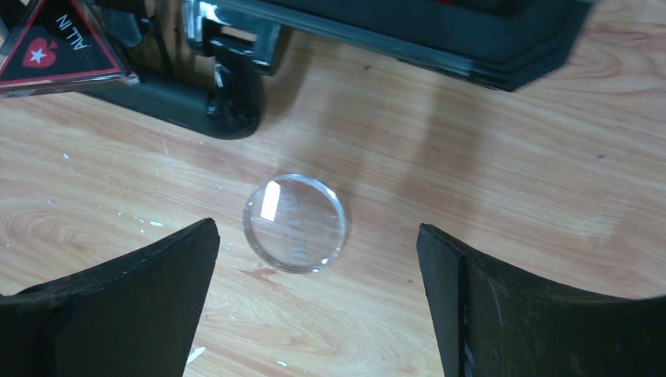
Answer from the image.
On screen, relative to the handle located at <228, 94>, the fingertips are lower.
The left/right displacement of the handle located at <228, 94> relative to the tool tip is 4 cm to the left.
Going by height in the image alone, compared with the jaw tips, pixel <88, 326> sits lower.
